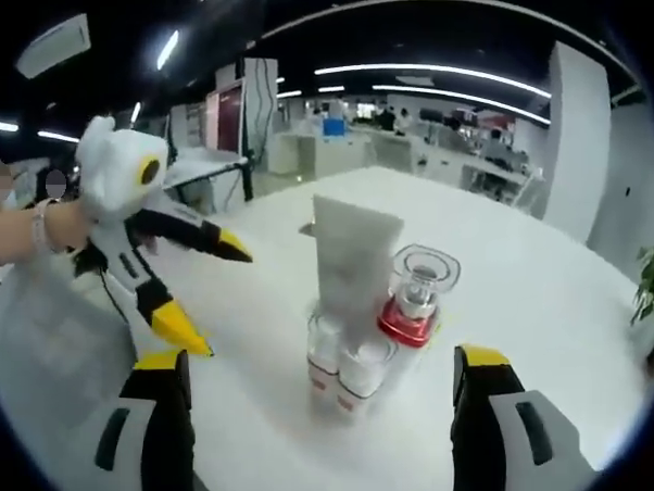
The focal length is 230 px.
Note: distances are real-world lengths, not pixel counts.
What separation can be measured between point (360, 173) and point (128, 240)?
991 millimetres

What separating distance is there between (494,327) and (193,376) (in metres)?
0.413

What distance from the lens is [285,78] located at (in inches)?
153.90

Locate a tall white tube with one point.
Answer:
(353, 261)

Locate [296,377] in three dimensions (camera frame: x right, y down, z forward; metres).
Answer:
(-0.033, 0.142, 0.218)

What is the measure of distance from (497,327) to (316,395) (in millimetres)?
277

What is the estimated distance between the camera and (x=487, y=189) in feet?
8.275

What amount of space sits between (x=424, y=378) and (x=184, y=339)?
0.240m

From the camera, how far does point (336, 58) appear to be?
3675 millimetres

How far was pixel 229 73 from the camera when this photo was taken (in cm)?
316.7

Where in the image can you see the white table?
[544, 303]

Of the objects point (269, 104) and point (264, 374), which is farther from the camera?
point (269, 104)

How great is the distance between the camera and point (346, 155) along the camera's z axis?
8.644 ft

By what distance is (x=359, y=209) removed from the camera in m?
0.129

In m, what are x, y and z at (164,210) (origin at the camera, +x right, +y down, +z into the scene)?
(-0.153, -0.034, 0.177)

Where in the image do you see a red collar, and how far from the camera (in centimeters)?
(409, 327), 12.7 centimeters

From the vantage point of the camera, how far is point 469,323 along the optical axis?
10.89 inches

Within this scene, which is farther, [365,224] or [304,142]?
[304,142]

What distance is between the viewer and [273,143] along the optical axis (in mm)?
3409
